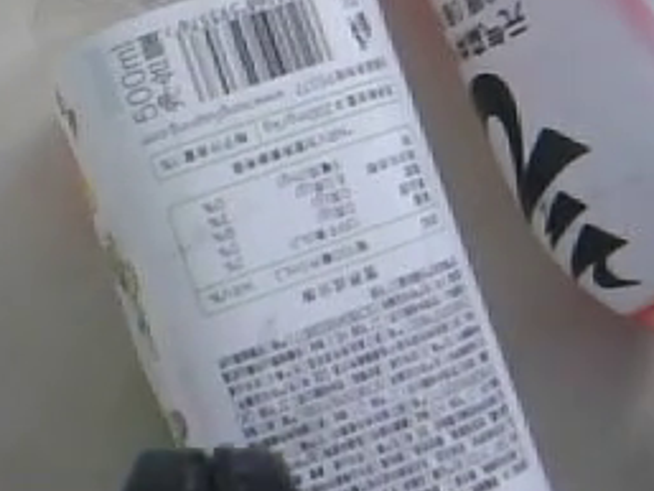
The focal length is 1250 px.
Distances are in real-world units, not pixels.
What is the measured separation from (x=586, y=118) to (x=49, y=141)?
0.364 feet

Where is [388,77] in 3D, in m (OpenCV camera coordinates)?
(0.011, -0.030, 0.224)

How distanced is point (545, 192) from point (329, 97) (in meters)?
0.056

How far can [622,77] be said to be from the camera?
234 mm

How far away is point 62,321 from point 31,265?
0.014 meters

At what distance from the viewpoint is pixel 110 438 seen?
26.5 cm

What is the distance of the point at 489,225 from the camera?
28.9 cm

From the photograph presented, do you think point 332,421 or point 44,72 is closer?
point 332,421

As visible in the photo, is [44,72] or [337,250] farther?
[44,72]

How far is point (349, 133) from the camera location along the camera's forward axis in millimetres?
218

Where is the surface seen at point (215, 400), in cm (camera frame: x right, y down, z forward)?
(-1.9, 2.6, 21.3)

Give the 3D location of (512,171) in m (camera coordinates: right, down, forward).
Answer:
(0.037, -0.015, 0.257)

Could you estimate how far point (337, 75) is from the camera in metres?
0.218

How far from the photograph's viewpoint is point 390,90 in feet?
0.734

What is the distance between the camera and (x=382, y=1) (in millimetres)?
286

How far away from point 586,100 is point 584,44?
0.034 feet

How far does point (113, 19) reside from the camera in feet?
0.886

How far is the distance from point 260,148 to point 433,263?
3.7cm

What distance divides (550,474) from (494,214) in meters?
0.059

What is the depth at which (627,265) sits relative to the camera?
24.7 cm
